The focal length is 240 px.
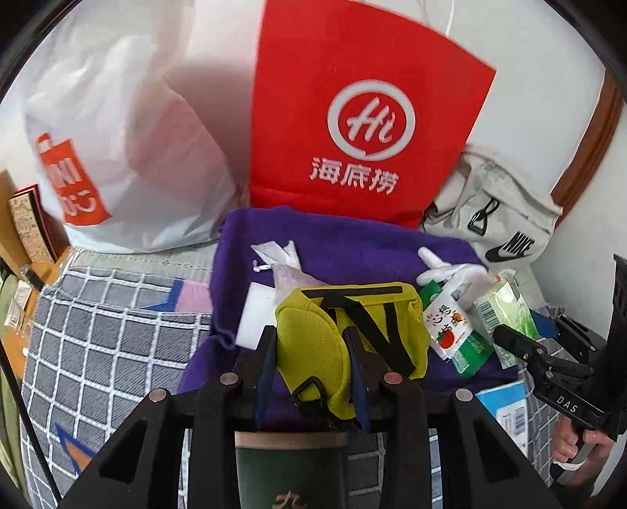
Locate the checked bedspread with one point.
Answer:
[98, 337]

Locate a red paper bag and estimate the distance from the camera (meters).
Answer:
(364,117), 0.186 meters

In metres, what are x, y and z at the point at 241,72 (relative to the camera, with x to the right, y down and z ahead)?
(-0.085, -0.250, 0.215)

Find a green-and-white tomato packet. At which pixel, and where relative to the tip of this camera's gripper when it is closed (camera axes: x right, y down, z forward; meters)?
(455, 333), offset (0.165, 0.034, 0.101)

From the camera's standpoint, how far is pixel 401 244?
29.7 centimetres

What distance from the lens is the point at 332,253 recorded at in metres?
0.282

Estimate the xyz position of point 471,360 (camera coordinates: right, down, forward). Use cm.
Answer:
(18.9, 10.4, 22.2)

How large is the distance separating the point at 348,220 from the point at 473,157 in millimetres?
198

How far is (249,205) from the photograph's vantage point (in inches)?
11.33

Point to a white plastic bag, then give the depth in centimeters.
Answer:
[117, 156], 11.2 centimeters

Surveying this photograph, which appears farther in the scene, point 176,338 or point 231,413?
point 176,338

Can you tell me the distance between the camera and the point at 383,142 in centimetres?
20.6

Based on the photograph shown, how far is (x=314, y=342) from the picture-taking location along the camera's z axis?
0.320 feet

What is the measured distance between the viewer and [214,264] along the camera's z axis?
212 millimetres

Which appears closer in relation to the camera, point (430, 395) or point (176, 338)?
point (430, 395)

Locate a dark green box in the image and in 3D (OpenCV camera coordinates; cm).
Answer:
(290, 470), at (-1.2, 11.8, 10.7)

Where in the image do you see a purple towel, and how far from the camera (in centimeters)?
[345,238], 28.3 centimeters

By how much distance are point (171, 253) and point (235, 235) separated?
3.30 inches

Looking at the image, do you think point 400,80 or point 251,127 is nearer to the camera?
point 400,80

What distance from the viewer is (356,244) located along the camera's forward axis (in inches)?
11.40

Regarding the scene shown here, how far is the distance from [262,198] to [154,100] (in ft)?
0.570

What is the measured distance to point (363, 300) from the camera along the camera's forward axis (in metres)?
0.133

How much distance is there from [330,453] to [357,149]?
25.6 cm
